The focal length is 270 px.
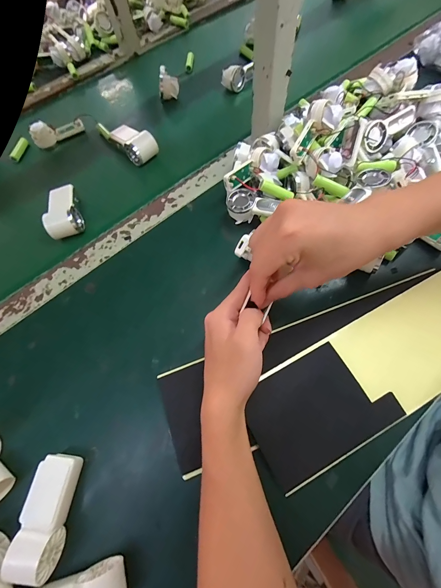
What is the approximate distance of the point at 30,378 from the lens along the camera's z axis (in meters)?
0.317

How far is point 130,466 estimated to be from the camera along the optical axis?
0.282 metres

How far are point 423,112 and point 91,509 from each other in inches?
26.12

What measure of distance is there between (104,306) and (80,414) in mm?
127

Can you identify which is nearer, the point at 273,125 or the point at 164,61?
the point at 273,125

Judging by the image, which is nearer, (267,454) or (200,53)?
(267,454)

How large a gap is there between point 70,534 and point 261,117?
576 mm

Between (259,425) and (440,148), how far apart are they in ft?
1.519

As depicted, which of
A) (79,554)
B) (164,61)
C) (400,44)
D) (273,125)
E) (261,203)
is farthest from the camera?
(164,61)

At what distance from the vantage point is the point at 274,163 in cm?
38.1

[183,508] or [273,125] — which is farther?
[273,125]

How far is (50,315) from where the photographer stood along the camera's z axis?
352 mm

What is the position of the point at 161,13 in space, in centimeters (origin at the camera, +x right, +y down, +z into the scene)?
(-14.1, -67.6, 64.2)

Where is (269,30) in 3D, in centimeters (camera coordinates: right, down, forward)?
(5.9, -32.0, 32.4)

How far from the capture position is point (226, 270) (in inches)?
14.07

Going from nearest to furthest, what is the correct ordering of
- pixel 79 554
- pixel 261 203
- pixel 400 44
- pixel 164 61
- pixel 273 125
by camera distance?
pixel 79 554, pixel 261 203, pixel 273 125, pixel 400 44, pixel 164 61

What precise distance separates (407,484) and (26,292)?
54.9 centimetres

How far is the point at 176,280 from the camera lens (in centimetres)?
35.3

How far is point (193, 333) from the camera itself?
13.12 inches

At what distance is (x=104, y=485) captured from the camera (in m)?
0.276

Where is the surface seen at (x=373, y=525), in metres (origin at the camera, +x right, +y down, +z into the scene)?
(0.189, 0.286, 0.329)

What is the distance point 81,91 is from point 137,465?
2.443ft

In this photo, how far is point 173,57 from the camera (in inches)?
26.36
